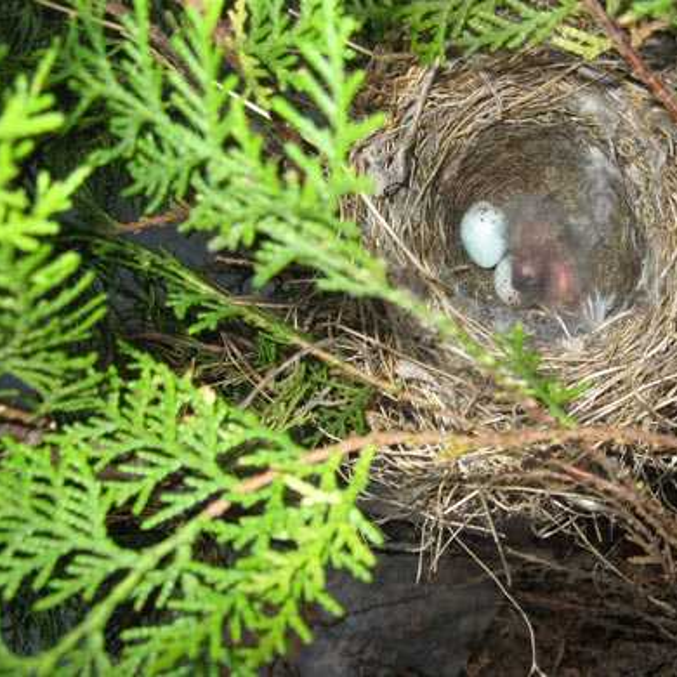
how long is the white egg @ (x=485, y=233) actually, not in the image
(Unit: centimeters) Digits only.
1.7
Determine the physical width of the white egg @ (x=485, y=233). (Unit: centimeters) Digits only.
1.2
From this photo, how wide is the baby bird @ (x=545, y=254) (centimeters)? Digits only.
1.8
